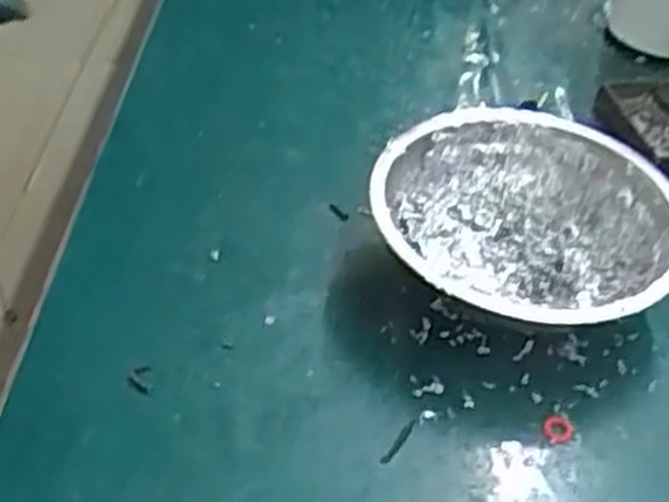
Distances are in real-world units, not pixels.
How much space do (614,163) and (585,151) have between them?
0.014 meters

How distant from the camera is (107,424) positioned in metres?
0.340

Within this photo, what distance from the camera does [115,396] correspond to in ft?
1.149

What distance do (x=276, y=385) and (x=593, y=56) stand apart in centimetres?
28.0

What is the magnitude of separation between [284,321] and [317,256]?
4.4 cm

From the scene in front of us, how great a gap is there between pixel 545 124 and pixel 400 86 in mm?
116

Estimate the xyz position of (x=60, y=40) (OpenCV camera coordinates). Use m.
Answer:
(-0.530, -0.407, 1.787)

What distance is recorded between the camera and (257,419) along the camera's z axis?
33.5 centimetres

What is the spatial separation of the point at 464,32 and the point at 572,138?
15.7cm

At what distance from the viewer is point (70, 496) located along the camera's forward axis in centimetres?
31.5

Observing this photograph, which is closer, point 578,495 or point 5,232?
point 578,495

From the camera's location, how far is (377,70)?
1.699 ft

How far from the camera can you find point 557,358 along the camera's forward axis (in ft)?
1.225

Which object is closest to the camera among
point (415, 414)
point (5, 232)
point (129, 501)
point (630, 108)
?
point (129, 501)

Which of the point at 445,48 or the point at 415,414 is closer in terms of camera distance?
the point at 415,414

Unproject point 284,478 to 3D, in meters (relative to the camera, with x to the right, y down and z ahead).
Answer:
(-0.017, 0.077, 0.317)

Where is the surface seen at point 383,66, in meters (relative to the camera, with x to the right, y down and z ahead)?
(0.027, -0.103, 0.519)

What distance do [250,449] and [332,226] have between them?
13.1 cm

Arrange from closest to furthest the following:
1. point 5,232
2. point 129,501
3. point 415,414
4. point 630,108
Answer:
point 129,501
point 415,414
point 630,108
point 5,232

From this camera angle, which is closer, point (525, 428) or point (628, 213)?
point (525, 428)

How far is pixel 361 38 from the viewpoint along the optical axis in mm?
531

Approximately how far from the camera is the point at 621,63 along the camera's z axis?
51.3 cm

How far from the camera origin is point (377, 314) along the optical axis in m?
0.385
